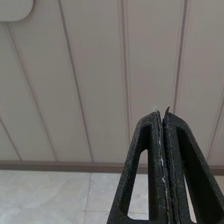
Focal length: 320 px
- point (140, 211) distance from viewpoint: 92.1 cm.
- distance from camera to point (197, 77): 71.3 cm.
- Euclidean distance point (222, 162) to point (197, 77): 36.0 cm.
